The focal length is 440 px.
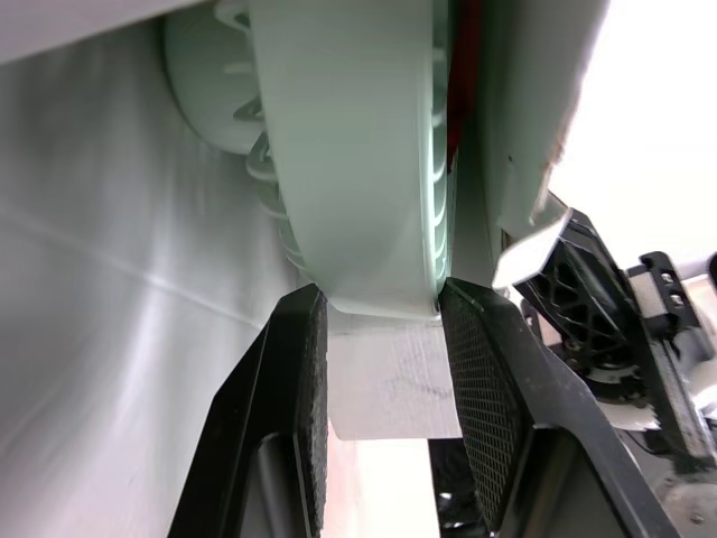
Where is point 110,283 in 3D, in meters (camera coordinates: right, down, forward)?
(-0.051, 0.003, 0.089)

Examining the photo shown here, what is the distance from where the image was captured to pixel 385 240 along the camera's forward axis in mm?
74

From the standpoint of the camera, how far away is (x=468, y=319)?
3.01 inches

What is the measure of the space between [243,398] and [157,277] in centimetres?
5.0

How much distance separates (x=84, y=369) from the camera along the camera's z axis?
0.272 feet

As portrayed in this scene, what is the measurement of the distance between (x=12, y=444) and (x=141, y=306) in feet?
0.111

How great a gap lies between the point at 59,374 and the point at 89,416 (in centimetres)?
1.1

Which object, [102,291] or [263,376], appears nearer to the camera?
[263,376]

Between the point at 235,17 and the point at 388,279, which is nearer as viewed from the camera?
the point at 235,17

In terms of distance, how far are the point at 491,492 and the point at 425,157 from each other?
0.172ft

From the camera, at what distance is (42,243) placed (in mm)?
74

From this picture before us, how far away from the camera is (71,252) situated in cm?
8.0

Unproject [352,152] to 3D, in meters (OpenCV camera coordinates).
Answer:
(-0.001, -0.017, 0.064)

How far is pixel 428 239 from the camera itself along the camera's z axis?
2.91 inches

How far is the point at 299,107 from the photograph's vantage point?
0.202ft

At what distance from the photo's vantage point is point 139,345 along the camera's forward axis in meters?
0.096

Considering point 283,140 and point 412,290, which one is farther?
point 412,290

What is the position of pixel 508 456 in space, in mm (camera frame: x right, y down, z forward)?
(21, 27, 62)

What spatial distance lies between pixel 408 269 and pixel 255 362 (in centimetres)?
3.1

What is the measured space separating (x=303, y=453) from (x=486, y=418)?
0.030m

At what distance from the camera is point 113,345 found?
9.0 centimetres
